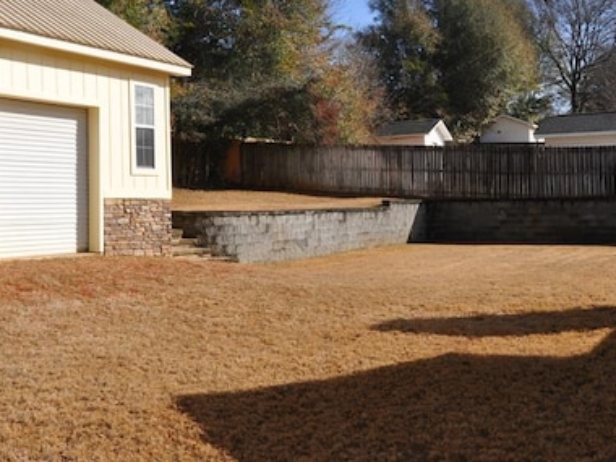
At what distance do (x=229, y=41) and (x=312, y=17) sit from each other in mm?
3610

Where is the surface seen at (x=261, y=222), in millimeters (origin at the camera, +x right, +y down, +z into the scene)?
(-893, -157, 14981)

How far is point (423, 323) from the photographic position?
27.1ft

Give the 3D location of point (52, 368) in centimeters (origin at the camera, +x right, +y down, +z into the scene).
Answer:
(-198, 107, 595)

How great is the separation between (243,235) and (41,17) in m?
5.35

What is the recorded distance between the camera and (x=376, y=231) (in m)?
19.1

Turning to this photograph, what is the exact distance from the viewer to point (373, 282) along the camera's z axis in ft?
37.8

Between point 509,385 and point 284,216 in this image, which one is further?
point 284,216

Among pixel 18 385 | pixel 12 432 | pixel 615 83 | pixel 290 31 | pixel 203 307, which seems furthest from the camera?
pixel 615 83

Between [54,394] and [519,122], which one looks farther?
[519,122]

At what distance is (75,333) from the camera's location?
7259mm

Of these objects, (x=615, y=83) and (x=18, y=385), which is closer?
(x=18, y=385)

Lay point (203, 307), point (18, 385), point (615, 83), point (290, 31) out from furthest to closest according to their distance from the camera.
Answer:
point (615, 83)
point (290, 31)
point (203, 307)
point (18, 385)

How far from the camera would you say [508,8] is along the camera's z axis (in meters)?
47.2

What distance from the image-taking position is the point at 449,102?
1657 inches

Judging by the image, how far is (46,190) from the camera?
11356 mm

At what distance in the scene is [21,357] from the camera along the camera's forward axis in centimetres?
619

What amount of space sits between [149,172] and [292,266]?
10.5 ft

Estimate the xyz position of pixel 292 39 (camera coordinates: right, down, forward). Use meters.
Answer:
(-0.53, -6.53, 26.55)

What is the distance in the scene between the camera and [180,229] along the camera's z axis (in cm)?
1426

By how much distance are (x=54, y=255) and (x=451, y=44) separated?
3449cm

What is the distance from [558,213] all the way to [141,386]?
57.1ft

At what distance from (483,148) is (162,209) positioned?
1225 centimetres
